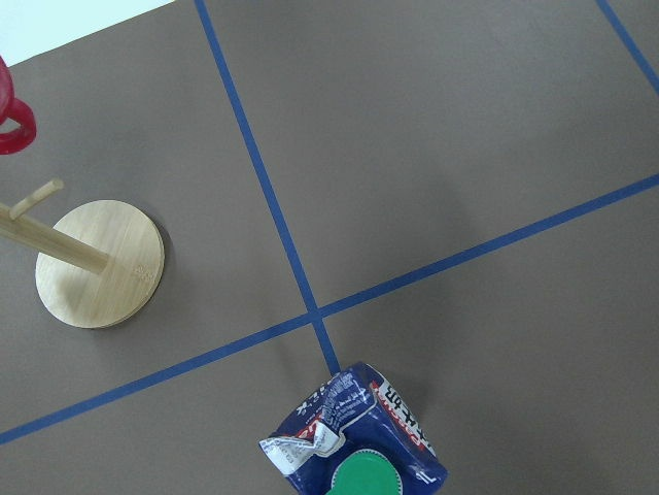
### How far does the spot at pixel (593, 459) sit from the spot at pixel (434, 385)? In metres, please. Roughly is fine.
0.14 m.

### Depth reading at the spot at pixel (456, 54)? In metres, please. Roughly is fine.
0.50 m.

### In this picture, how far from the camera is the spot at pixel (519, 210)? In metres, please. Roughly is fine.
0.45 m.

